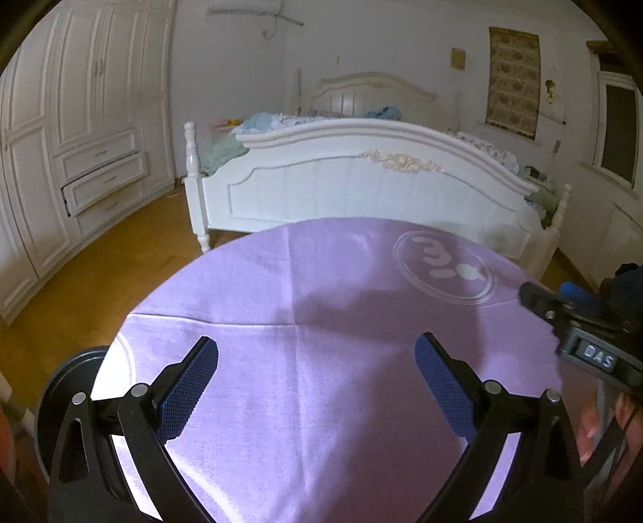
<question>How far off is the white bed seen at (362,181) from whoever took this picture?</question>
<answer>0.963 m</answer>
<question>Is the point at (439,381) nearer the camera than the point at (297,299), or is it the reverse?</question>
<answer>the point at (439,381)</answer>
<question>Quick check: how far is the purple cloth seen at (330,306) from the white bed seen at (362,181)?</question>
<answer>0.844 m</answer>
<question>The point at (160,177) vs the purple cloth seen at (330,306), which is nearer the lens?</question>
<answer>the purple cloth seen at (330,306)</answer>
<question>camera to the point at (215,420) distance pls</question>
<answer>0.136 m</answer>
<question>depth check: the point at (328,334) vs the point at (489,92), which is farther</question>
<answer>the point at (489,92)</answer>
